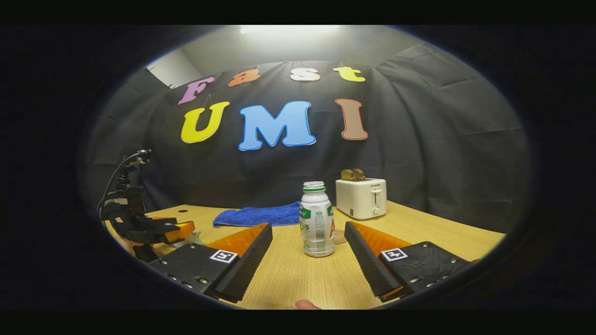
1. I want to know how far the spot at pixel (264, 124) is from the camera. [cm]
~58.3cm
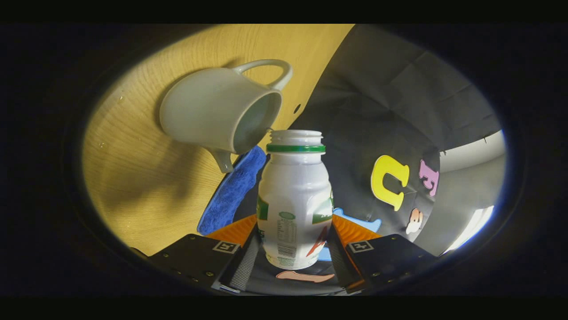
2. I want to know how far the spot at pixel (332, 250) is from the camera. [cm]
~9.0cm
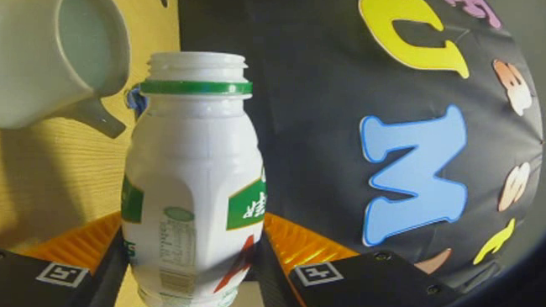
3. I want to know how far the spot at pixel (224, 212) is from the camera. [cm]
~9.0cm
